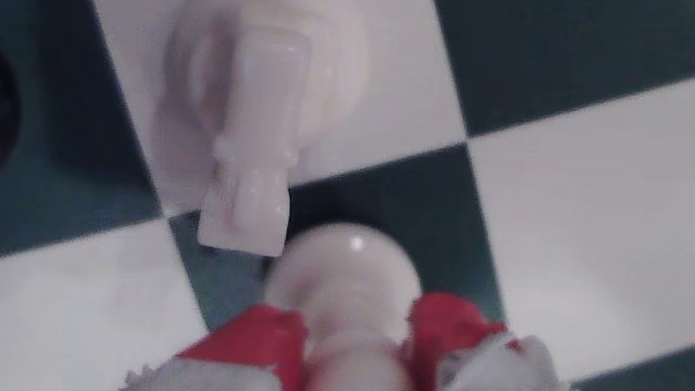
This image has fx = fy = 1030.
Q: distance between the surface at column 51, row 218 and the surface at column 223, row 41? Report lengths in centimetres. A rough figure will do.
4

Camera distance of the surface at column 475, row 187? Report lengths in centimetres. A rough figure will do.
12

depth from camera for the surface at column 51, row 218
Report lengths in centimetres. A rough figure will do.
12

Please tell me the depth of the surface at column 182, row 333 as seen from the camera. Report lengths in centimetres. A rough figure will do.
13

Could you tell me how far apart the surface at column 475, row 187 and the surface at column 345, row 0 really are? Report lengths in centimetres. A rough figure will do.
3

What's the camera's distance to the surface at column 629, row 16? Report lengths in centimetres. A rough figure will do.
12

